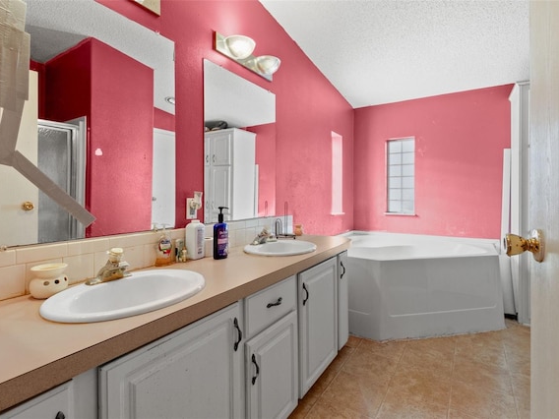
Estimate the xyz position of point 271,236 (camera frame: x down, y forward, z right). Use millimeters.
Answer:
(191, 2127, -60)

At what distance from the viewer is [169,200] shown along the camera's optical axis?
151cm

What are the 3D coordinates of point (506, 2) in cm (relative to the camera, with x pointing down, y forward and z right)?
(-142, 208, 155)

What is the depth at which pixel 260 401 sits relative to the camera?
48.9 inches

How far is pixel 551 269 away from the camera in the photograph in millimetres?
552

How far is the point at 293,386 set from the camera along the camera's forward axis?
59.2 inches

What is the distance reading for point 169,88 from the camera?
1517 millimetres

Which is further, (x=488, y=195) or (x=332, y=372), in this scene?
(x=488, y=195)

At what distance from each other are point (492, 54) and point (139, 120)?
3068 millimetres

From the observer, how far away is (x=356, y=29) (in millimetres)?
2438

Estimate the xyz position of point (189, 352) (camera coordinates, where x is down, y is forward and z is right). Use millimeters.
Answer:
(429, 898, -270)

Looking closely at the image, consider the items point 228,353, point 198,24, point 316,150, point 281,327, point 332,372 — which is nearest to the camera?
point 228,353

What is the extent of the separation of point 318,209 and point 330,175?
517 millimetres

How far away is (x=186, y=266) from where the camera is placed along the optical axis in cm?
137

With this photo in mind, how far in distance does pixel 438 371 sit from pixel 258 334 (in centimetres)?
152

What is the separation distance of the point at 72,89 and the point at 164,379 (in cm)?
106

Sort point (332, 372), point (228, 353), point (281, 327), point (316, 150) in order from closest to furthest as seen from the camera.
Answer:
1. point (228, 353)
2. point (281, 327)
3. point (332, 372)
4. point (316, 150)

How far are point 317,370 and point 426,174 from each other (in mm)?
2936

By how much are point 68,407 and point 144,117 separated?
1.15 meters

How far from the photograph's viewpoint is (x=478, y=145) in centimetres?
346

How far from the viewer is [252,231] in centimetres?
210

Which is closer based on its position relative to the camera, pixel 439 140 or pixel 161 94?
pixel 161 94

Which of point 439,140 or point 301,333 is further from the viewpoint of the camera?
point 439,140
